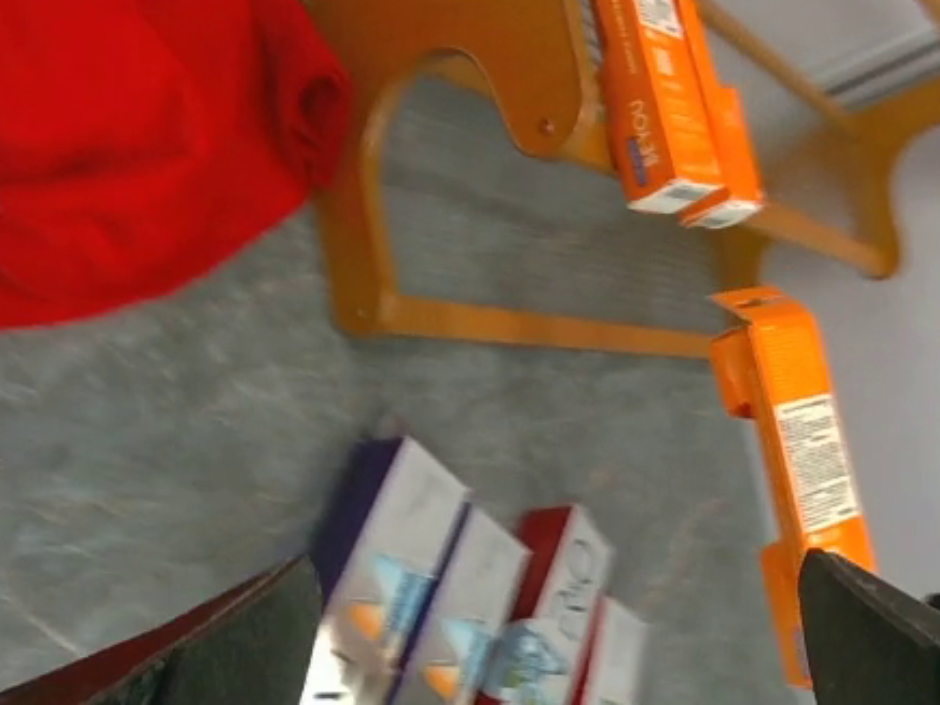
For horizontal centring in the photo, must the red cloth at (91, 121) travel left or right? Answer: Right.
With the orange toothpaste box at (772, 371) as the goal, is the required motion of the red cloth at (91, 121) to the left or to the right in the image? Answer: Right.
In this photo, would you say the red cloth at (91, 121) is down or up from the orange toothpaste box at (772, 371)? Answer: Up.
